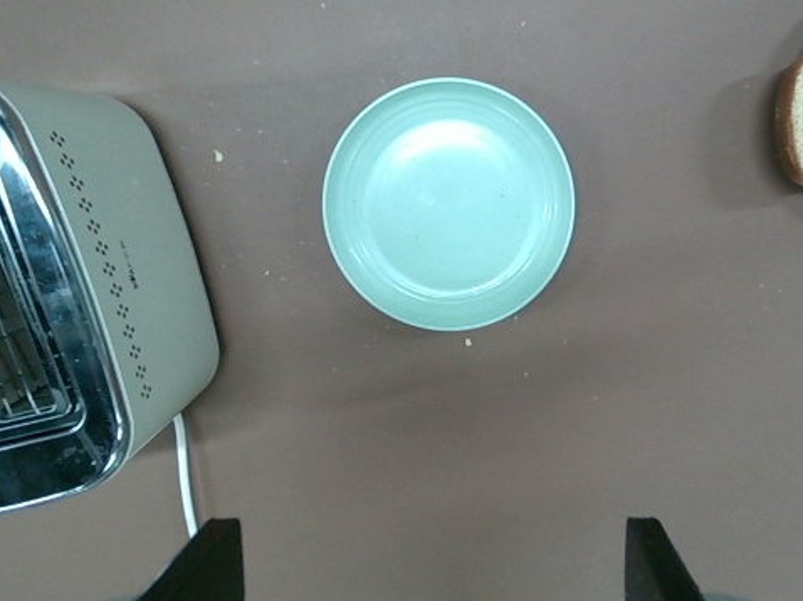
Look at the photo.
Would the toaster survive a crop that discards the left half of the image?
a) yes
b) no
b

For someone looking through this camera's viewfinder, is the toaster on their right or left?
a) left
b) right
a

